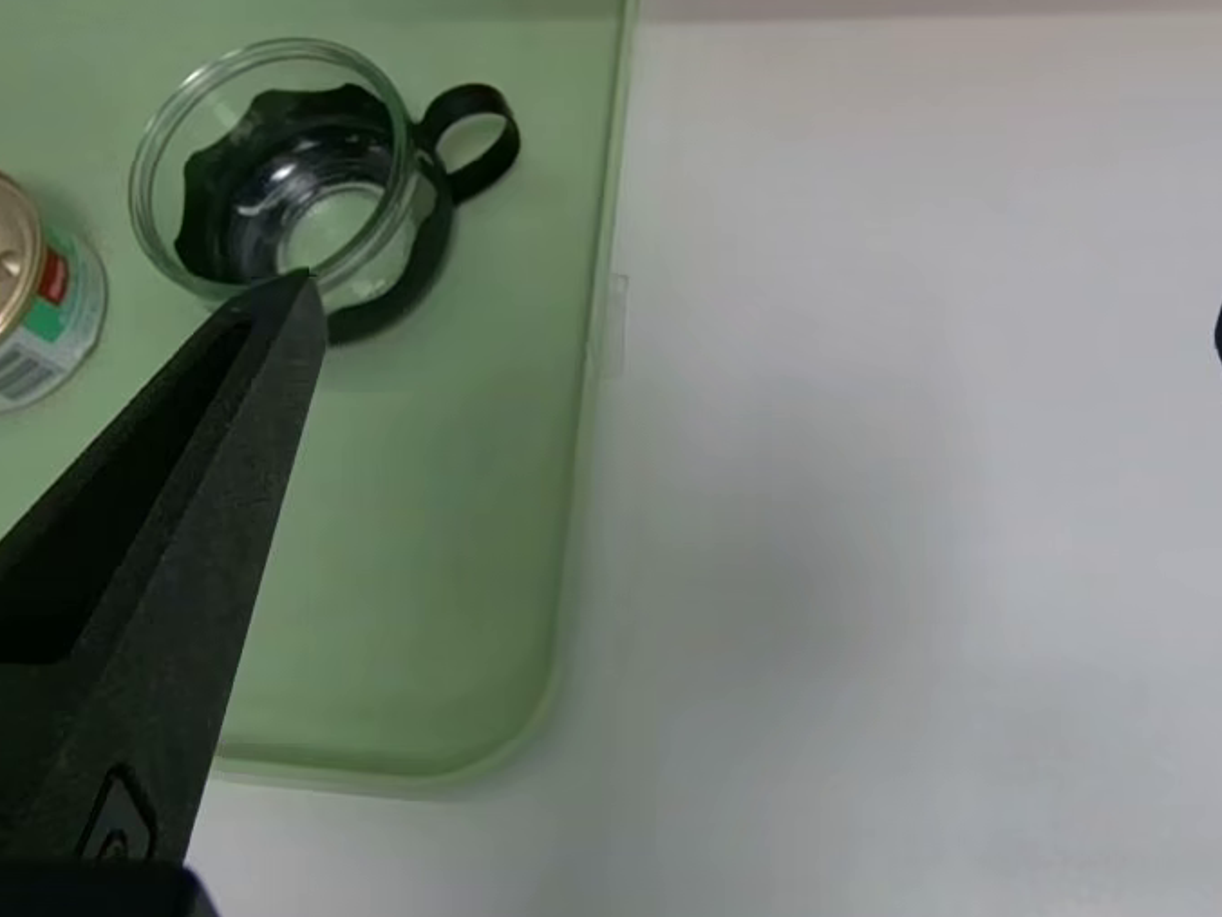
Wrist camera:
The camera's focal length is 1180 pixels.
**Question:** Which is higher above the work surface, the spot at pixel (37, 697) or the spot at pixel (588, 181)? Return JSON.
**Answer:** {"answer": "spot at pixel (37, 697)"}

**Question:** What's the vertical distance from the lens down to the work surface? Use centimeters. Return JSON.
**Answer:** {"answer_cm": 29.4}

